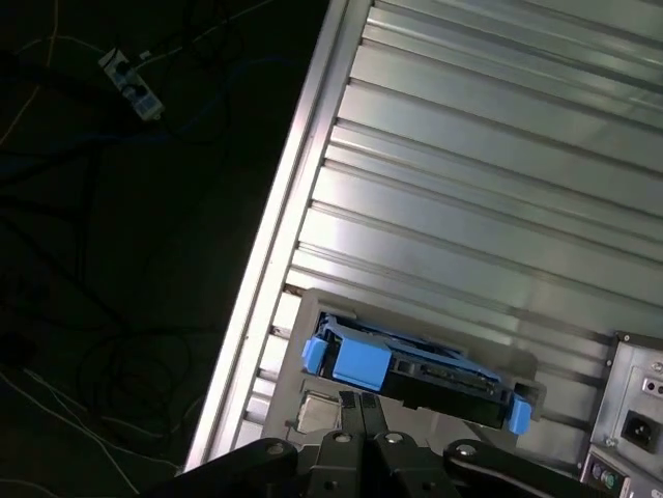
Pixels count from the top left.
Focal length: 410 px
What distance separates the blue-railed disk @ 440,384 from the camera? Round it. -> 8 in
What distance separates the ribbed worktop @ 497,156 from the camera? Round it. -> 15 in
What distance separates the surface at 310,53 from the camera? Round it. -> 49 in
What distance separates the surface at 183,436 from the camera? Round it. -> 47 in
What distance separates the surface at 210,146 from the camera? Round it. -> 48 in
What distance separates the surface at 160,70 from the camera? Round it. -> 48 in
